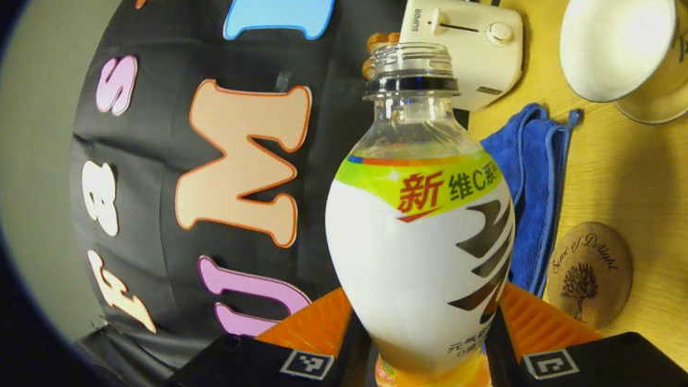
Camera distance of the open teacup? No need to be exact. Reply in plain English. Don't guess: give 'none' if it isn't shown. Relative to the camera, the open teacup sits at a depth of 9 cm.
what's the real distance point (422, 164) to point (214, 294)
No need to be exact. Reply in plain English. Point (422, 164) and point (214, 294) sit about 83 cm from each other.
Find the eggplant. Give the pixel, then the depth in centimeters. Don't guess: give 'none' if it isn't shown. none
